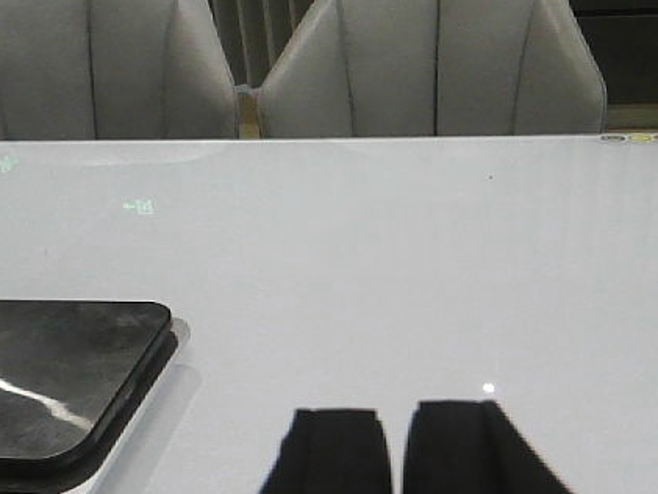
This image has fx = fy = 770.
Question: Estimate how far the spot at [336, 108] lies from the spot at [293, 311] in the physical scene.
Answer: Roughly 64.4 centimeters.

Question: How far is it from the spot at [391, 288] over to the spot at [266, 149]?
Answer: They're about 35.9 centimeters apart.

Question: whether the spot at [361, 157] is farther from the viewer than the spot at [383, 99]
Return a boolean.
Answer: false

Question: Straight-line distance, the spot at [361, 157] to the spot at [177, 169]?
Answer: I get 19.3 centimeters.

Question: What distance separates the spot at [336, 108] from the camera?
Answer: Roughly 112.0 centimeters.

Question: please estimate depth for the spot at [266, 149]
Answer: I'd estimate 85.8 centimeters.

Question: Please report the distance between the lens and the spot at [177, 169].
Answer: 81.8 centimeters from the camera.

